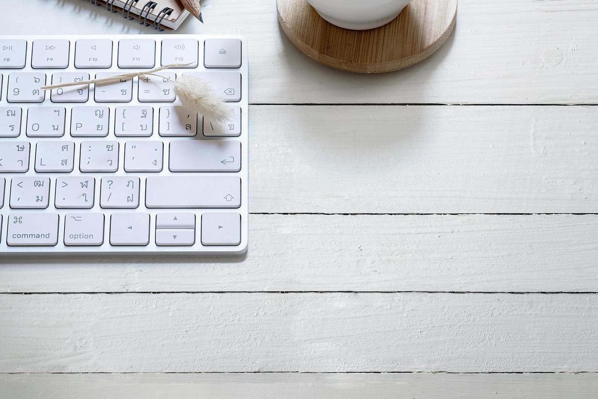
Operator: Tell me the actual length of the dried bunny tail grass at x=202, y=99. (in millimetres)
Robot: 29
Operator: If you measured the enter key at x=205, y=156 with a tape, what would you get along its longest side (millimetres)?
Robot: 32
Operator: Tell me how wide the dried bunny tail grass at x=202, y=99 is. (in millimetres)
Robot: 13
Operator: Along the viewing direction, how far away is the enter key at x=205, y=156 (millimetres)?
Robot: 443
